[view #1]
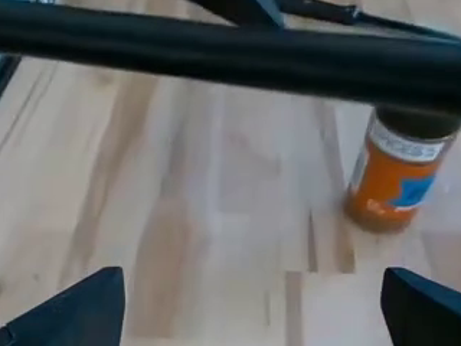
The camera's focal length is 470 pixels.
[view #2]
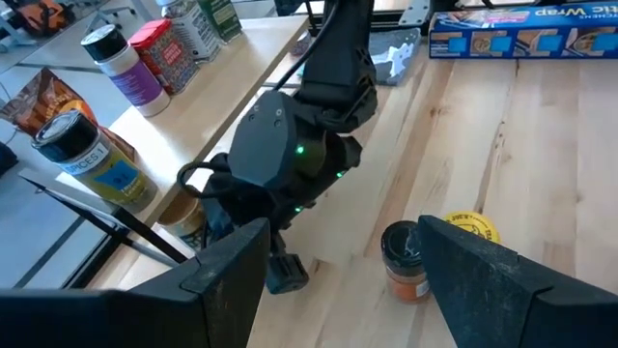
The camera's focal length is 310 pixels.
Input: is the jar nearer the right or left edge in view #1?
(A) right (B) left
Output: A
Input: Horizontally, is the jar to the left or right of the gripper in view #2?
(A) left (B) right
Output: B
